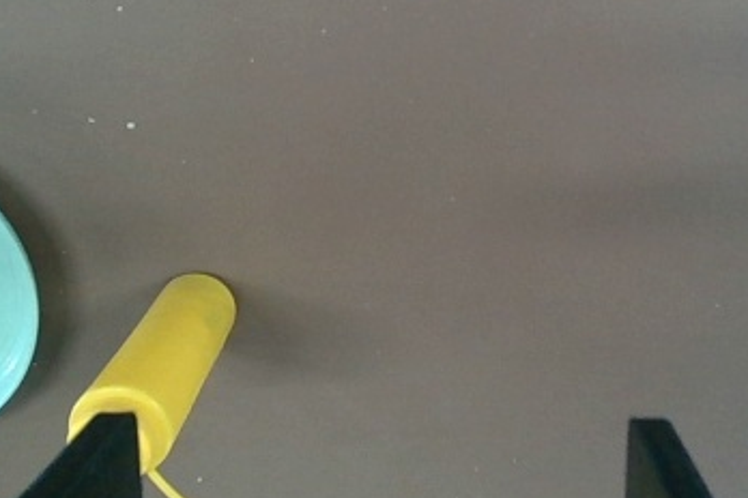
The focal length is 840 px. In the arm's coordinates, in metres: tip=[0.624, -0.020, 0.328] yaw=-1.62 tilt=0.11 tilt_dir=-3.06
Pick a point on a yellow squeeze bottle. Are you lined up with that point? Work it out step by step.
Yellow squeeze bottle: pixel (155, 372)
Going straight down, the gripper lands at: (413, 112)
Offset right in the picture ≈ -0.125 m
Offset up in the picture ≈ -0.105 m
Picture right, in the arm's axes = (cos(yaw), sin(yaw)) = (cos(-1.62), sin(-1.62)) = (-0.049, -0.999)
Picture up, in the arm's axes = (-sin(yaw), cos(yaw)) = (0.999, -0.049)
Move = offset right · picture right + offset up · picture up = -0.125 · (-0.049, -0.999) + (-0.105) · (0.999, -0.049) = (-0.099, 0.130) m
Goal = tip + move = (0.624, -0.020) + (-0.099, 0.130) = (0.525, 0.110) m
Length of the move = √((-0.099)² + 0.130²) = 0.163 m
Lined up (within 0.02 m)? 0.163 ≥ 0.02, so no
